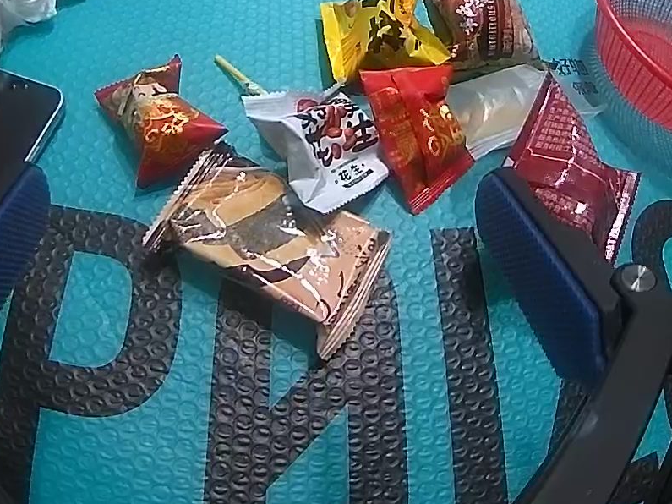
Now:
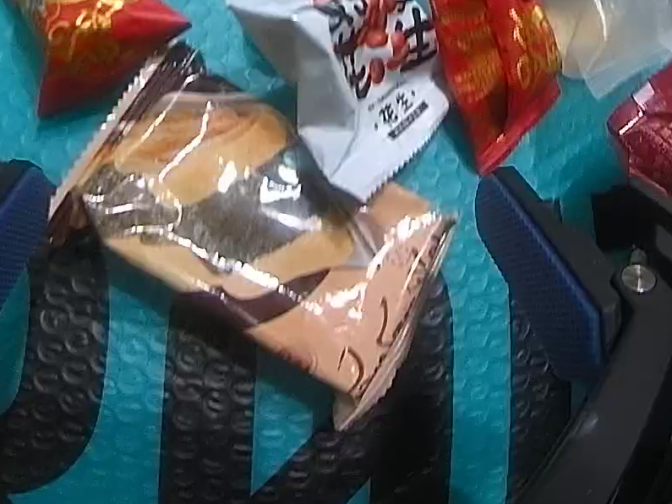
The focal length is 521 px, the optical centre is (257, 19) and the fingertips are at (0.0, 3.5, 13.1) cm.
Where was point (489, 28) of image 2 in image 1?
[408, 121]
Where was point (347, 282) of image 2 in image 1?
[319, 262]
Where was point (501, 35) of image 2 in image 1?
[416, 124]
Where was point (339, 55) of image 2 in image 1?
[309, 140]
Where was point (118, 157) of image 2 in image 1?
[189, 201]
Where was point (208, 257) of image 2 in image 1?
[241, 250]
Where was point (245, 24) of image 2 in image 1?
[259, 130]
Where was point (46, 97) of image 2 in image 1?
[143, 174]
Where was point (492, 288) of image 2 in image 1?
[425, 282]
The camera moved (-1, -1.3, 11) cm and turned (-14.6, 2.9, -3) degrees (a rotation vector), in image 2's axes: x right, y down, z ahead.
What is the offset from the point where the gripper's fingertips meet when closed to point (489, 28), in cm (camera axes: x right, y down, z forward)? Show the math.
Match in image 1: (408, 121)
Lens distortion: large, but it has little effect on this depth
Corrected for the turn = (408, 121) rotated by (14.6, -2.9, 3) degrees = (375, -7)
Shift in x = 375 − 489 = -114 px
Pixels from centre = 375 − 257 = 118 px
Depth = (focal length × move right − pixels from centre × move ahead) / shift = (521 × (-1) − 118 × 11) / (-114) = (-521 − 1298) / (-114) = -1819 / (-114) = 16.0 cm
Right of the camera ≈ 7.7 cm
Down from the camera ≈ 0.3 cm
Offset = (right, down, depth) − fingertips = (7.7, 0.3, 16.0) − (0.0, 3.5, 13.1) = (7.7, -3.2, 2.9) cm
Would closing now pinch that exact spot? no
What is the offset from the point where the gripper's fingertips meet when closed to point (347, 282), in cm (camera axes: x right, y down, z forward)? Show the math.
Match in image 1: (319, 262)
Lens distortion: large, but it has little effect on this depth
Corrected for the turn = (319, 262) rotated by (14.6, -2.9, 3) degrees = (280, 116)
Shift in y = 116 − 282 = -166 px
Pixels from centre = 116 − 19 = 97 px
Depth = (focal length × move down − pixels from centre × move ahead) / shift = (521 × (-1.3) − 97 × 11) / (-166) = (-677.3 − 1067) / (-166) = -1744.3 / (-166) = 10.5 cm
Right of the camera ≈ 2.0 cm
Down from the camera ≈ 5.9 cm
Offset = (right, down, depth) − fingertips = (2.0, 5.9, 10.5) − (0.0, 3.5, 13.1) = (2.0, 2.4, -2.6) cm
Would closing now pinch that exact spot? maybe
